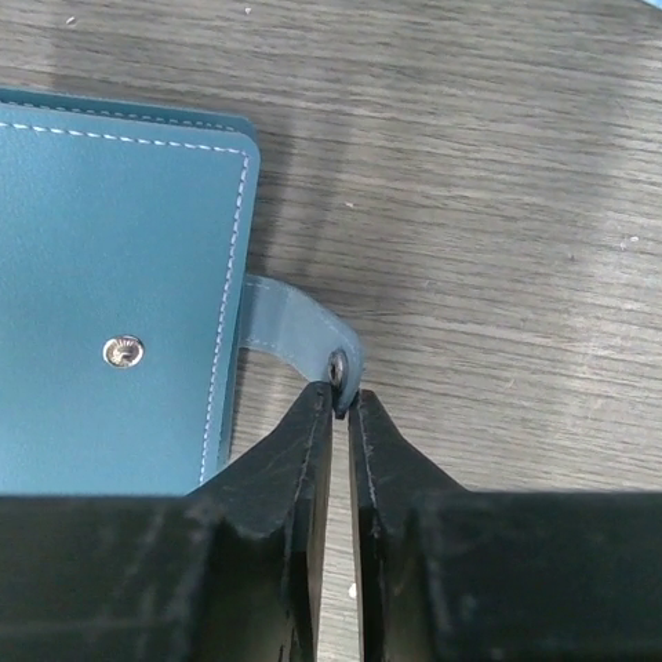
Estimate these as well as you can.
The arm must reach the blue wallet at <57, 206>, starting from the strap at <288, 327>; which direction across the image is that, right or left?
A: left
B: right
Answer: A: left
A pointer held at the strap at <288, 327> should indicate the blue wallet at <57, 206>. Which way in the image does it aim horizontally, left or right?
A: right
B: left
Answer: B: left
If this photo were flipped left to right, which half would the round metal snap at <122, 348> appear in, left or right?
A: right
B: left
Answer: A: right
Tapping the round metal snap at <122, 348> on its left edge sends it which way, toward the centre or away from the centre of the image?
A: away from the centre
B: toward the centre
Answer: B: toward the centre
